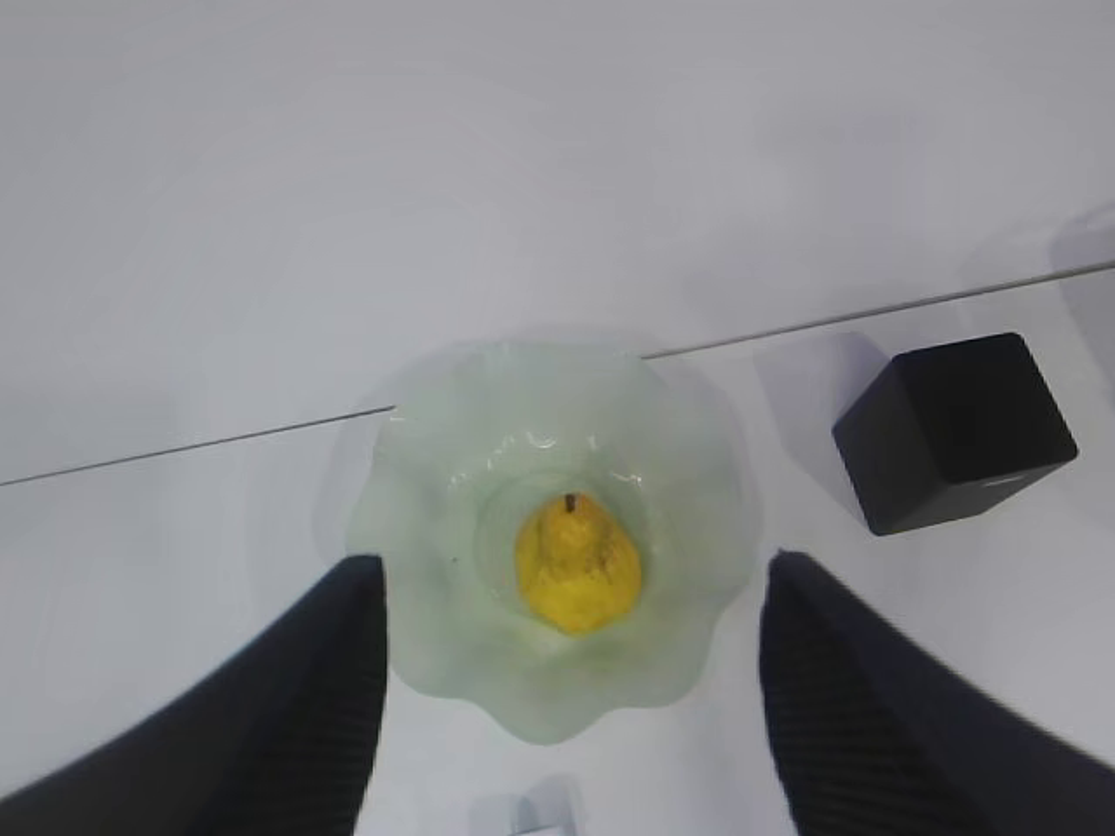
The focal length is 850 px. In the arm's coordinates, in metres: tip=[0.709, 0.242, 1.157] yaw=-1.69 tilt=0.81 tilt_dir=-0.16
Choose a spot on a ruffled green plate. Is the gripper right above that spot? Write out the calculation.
Ruffled green plate: pixel (436, 662)
Spot straight below the gripper: (531, 744)
Gap right in the picture ≈ -0.050 m
Gap up in the picture ≈ 0.038 m
Picture right, in the arm's axes = (cos(yaw), sin(yaw)) = (cos(-1.69), sin(-1.69)) = (-0.119, -0.993)
Picture up, in the arm's axes = (-sin(yaw), cos(yaw)) = (0.993, -0.119)
Move = gap right × picture right + gap up × picture up = -0.050 × (-0.119, -0.993) + 0.038 × (0.993, -0.119) = (0.044, 0.045) m
Goal = tip + move = (0.709, 0.242) + (0.044, 0.045) = (0.753, 0.287) m
Length of the move = √(0.044² + 0.045²) = 0.063 m
Lined up (within 0.02 m)? 0.063 ≥ 0.02, so no
